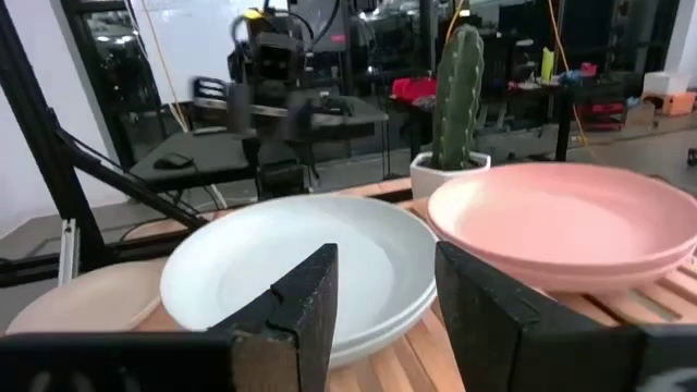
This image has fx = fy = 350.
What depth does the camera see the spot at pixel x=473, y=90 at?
54.8 centimeters.
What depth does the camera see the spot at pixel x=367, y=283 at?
26.7 centimeters.
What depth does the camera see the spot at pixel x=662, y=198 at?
27.9 centimeters.
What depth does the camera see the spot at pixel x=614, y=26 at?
380.7 centimeters.
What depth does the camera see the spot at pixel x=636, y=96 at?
422.9 centimeters.
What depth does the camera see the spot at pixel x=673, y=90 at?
400.9 centimeters.
